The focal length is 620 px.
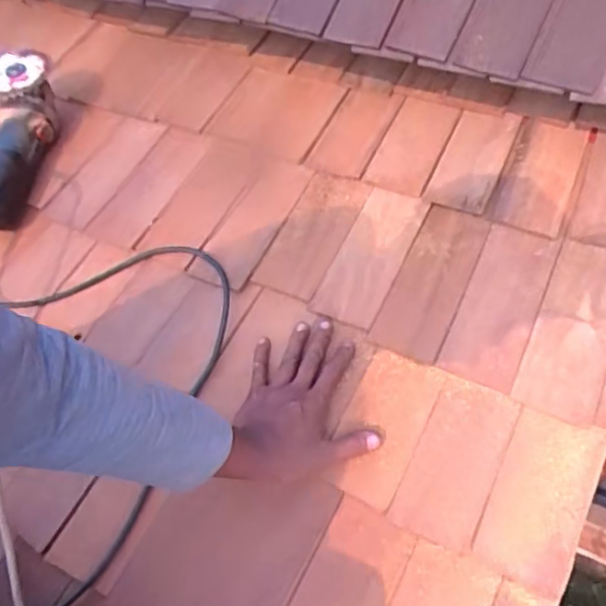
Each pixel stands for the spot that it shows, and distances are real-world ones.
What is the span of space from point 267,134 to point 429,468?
48.3cm

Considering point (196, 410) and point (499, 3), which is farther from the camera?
point (499, 3)

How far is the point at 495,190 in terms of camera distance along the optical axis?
29.53 inches

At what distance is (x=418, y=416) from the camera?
63.7 centimetres

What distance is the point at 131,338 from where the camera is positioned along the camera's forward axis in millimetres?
706

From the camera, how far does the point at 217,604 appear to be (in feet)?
1.92

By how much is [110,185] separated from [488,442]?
1.834 ft

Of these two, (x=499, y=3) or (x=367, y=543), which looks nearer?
(x=367, y=543)

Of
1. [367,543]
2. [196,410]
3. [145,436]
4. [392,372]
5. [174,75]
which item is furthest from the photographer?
[174,75]

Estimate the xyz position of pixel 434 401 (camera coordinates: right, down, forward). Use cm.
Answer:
(13.6, 10.1, 64.4)

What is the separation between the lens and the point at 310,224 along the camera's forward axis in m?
0.77

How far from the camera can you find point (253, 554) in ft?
1.96

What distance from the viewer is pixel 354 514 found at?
1.971ft

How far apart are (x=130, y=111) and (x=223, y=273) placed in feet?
1.03

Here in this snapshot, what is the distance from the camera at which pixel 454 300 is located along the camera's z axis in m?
0.70

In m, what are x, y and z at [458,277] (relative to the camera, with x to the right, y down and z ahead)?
(0.178, -0.029, 0.710)

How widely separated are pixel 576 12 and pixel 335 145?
1.026 ft

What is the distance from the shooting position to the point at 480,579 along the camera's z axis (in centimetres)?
56.4

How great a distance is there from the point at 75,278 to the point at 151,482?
0.34 meters

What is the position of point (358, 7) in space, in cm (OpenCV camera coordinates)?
(7.1, -37.5, 78.0)

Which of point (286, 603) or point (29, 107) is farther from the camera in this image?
point (29, 107)

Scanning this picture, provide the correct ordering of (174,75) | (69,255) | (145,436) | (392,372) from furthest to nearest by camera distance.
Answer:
1. (174,75)
2. (69,255)
3. (392,372)
4. (145,436)

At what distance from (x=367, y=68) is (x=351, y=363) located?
42.9cm
